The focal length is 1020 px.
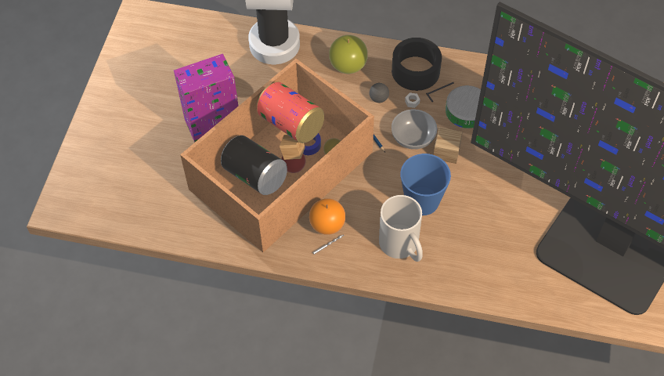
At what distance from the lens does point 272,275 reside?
1.858 meters

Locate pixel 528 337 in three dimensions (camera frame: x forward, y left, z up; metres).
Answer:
(2.609, -0.502, -0.380)

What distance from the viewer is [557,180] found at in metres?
1.782

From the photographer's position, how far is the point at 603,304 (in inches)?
71.32

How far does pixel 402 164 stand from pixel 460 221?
0.165 metres

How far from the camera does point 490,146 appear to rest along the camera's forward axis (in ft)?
5.995

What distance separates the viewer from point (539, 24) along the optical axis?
4.993 ft

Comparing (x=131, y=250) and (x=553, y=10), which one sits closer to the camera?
(x=131, y=250)

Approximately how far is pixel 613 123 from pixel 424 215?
1.460 ft

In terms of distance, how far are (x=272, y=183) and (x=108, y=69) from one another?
0.469 meters

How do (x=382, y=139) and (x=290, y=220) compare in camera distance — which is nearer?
(x=290, y=220)

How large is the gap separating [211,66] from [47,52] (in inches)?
54.61

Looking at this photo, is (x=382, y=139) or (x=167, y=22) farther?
(x=167, y=22)

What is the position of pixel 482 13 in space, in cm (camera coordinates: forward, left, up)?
(317.9, -46.8, 54.1)

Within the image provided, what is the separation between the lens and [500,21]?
1566mm

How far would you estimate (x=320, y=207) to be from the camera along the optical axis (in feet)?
6.074

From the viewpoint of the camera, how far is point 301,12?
3.188 m
